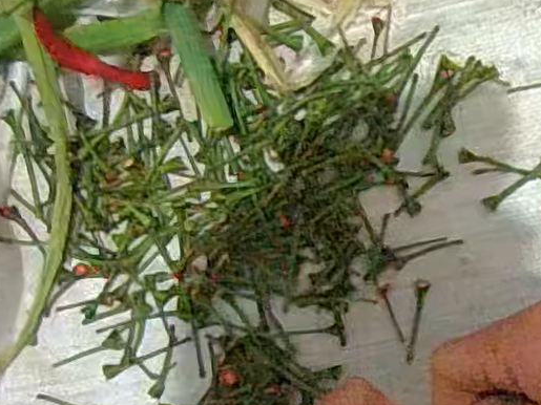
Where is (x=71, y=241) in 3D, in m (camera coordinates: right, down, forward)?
(-0.111, 0.022, 0.399)

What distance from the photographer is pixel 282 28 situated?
0.376m

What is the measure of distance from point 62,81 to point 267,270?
15.2cm

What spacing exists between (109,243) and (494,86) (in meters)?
0.223

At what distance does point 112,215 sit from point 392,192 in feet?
0.498

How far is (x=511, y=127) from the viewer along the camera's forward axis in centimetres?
38.1

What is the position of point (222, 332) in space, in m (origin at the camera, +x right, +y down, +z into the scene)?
(-0.027, 0.073, 0.403)

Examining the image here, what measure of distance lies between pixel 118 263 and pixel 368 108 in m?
0.162

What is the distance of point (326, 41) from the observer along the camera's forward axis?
0.367 m

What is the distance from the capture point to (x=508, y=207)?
385 millimetres

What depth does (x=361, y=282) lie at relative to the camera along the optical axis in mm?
395

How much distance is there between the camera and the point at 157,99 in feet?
1.273

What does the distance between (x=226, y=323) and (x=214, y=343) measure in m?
0.014

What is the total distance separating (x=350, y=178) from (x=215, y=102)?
85mm

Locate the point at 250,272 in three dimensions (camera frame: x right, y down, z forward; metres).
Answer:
(-0.011, 0.038, 0.395)

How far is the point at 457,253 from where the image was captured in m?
0.393

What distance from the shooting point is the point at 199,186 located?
15.48 inches

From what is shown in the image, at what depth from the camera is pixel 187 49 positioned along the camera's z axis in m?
0.343
